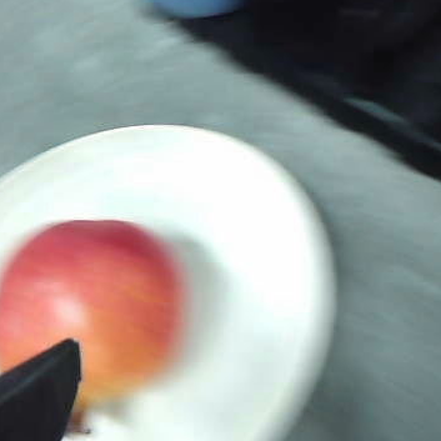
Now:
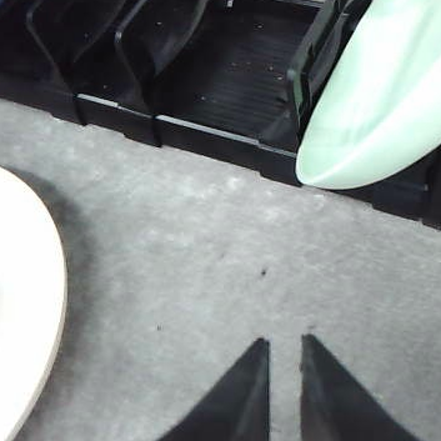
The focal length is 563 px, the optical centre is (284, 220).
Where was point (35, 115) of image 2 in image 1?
[301, 105]
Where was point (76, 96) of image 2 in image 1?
[357, 100]
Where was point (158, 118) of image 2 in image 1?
out of view
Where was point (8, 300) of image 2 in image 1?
[245, 302]
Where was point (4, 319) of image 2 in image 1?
[239, 322]
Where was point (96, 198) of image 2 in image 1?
[353, 217]
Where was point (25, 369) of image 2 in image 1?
[261, 392]
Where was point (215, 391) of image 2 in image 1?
on the gripper
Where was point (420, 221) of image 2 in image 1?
out of view
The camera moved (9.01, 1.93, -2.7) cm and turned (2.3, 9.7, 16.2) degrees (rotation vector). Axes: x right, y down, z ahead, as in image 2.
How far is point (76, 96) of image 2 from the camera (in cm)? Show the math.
In image 1: (357, 100)
Lens distortion: small
Without the rotation = (357, 100) rotated by (-2.3, -9.7, -16.2) degrees = (230, 121)
Disparity in x = 230 - 76 = 154 px
Pixels from centre = 230 - 284 = -54 px
Depth = (focal length × move right - pixels from centre × move ahead) / disparity = (563 × 9.01 - (-54) × (-2.7)) / 154 = (5072.63 - 145.8) / 154 = 4926.83 / 154 = 32.0 cm
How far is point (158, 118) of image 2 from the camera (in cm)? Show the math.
In image 1: out of view, so can't triangulate
Depth by eye ≈ 30.3 cm
